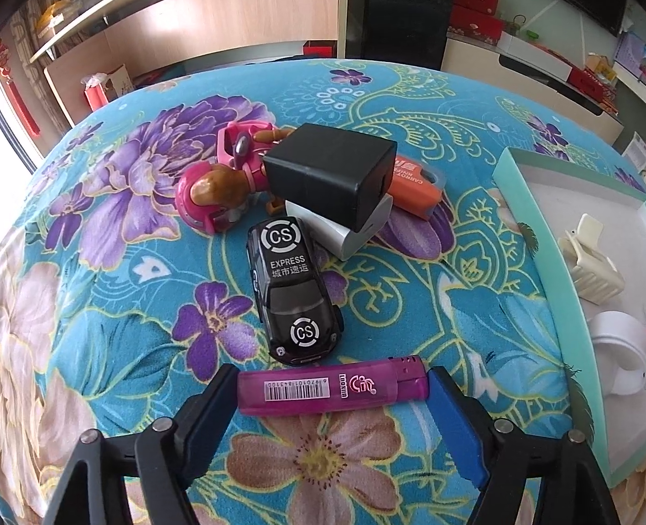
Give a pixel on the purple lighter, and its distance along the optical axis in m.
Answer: x=333, y=391, 0.103 metres
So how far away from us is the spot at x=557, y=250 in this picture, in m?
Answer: 0.115
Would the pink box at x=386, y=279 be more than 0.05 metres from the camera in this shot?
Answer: can't see any pink box
